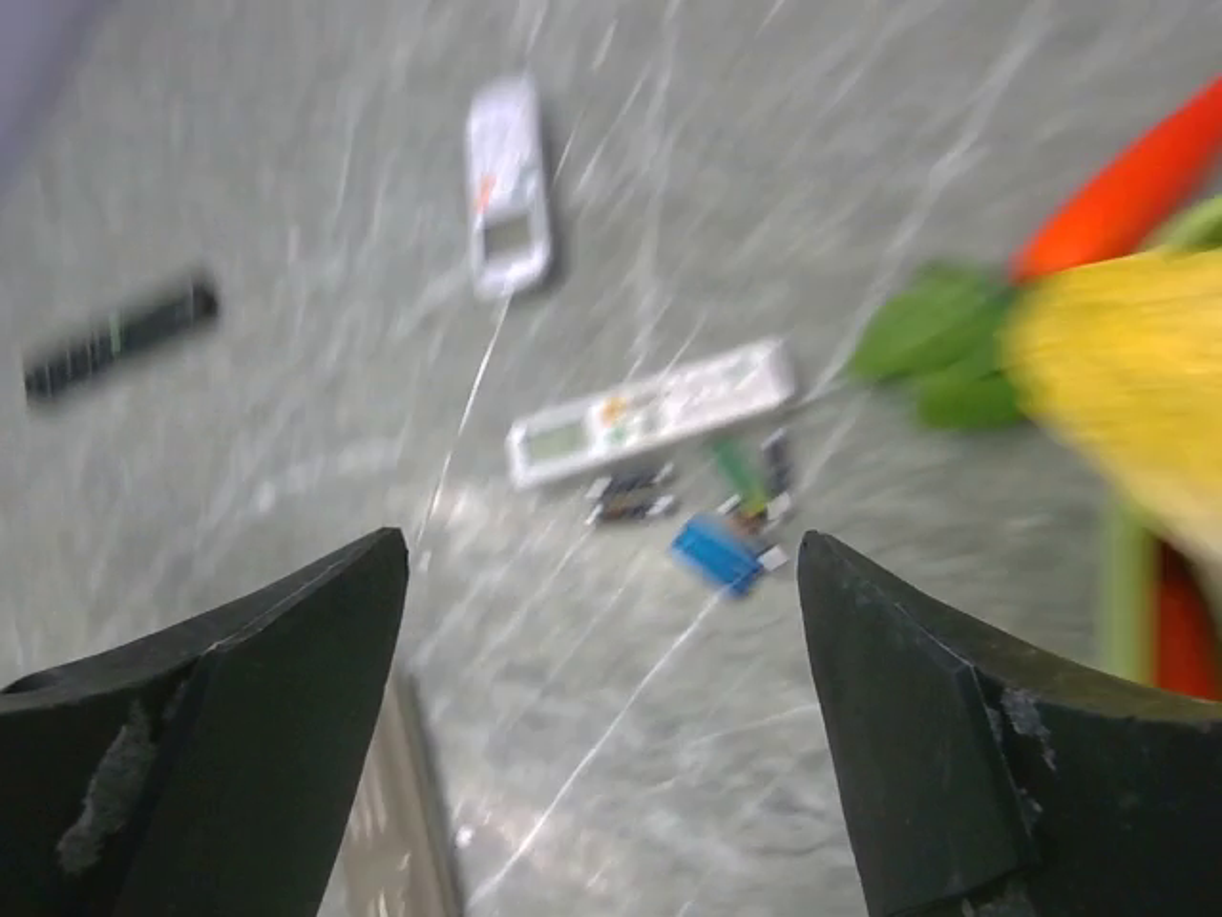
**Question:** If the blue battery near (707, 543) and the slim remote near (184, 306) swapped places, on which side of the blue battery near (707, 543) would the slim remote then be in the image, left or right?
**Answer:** Right

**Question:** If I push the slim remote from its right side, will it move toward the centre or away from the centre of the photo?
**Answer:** Away from the centre

